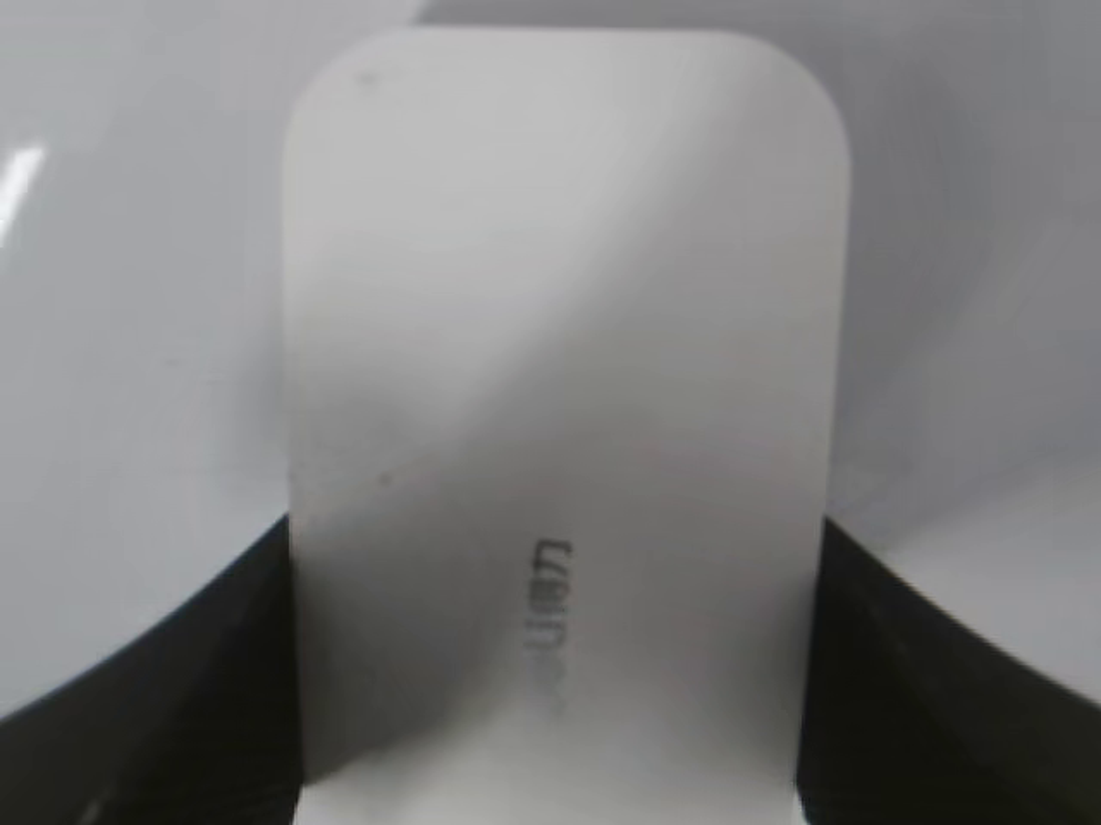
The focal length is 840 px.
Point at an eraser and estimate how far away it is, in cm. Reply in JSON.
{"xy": [568, 396], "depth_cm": 9.2}
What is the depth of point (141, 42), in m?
0.133
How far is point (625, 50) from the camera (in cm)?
8.6
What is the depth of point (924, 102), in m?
0.122
